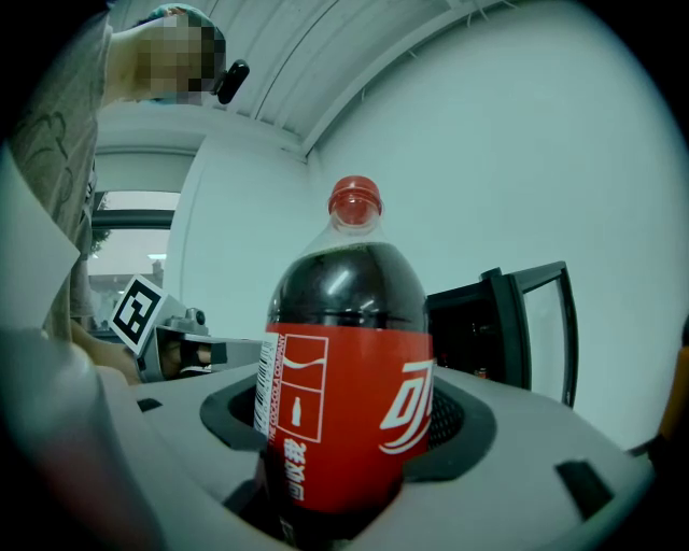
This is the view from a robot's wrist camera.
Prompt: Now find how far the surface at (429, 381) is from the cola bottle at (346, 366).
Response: 4.4 cm

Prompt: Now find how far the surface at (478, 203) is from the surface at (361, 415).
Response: 80.1 cm

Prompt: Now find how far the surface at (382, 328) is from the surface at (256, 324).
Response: 93.1 cm

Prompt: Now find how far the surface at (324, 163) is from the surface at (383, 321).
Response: 167.5 cm

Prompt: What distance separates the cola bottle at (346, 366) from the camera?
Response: 5.7 cm

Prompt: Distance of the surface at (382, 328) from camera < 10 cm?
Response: yes

